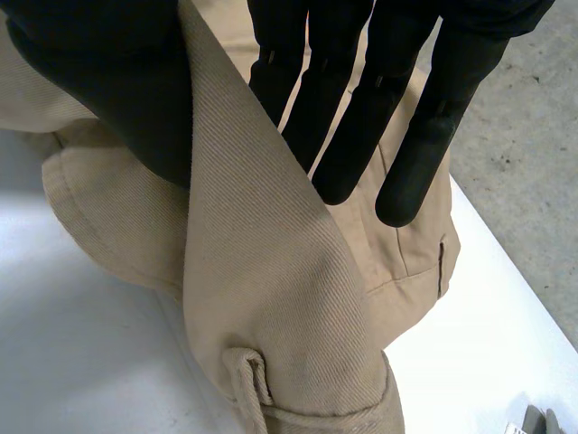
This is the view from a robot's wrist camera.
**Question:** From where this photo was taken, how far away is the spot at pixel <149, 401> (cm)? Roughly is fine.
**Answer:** 14

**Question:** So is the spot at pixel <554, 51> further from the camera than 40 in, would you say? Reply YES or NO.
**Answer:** NO.

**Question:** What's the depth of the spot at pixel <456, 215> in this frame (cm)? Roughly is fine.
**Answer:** 50

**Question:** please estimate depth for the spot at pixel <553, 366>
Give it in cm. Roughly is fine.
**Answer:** 42

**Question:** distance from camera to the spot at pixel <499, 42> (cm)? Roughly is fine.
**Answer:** 9

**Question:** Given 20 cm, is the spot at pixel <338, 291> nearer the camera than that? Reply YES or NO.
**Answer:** YES.

